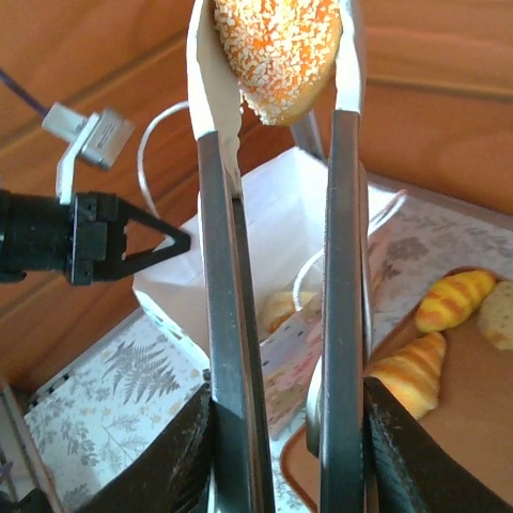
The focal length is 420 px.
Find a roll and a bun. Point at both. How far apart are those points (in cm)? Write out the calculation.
Roll: at (452, 300), depth ≈ 52.6 cm
Bun: at (277, 48), depth ≈ 13.0 cm
Gap across the image ≈ 25.0 cm
Depth gap = 52.6 - 13.0 = 39.6 cm
Total distance = √(gap across the image² + depth gap²) = √(25.0² + 39.6²) = 46.8 cm
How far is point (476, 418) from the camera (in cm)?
45.7
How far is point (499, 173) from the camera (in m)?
0.63
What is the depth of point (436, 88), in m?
0.62
